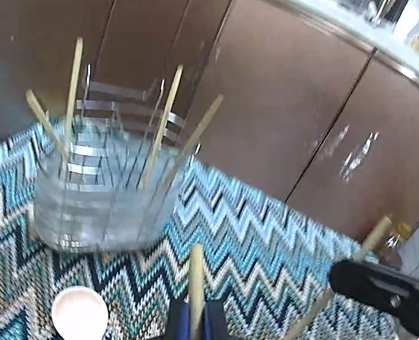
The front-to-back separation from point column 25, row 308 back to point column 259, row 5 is 73.8 centimetres.
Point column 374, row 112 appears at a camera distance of 100.1 centimetres.
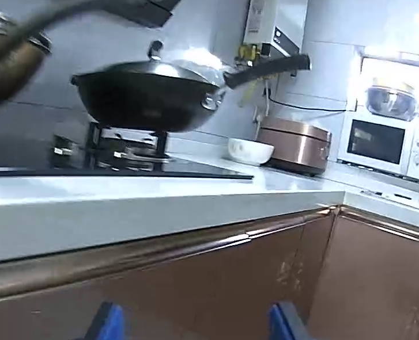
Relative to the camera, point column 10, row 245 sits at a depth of 22.8 centimetres.
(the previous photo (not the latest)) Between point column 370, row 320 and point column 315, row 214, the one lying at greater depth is point column 315, row 214.
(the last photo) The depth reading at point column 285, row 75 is 174.8 centimetres.
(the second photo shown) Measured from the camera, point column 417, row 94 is 144.7 centimetres away.
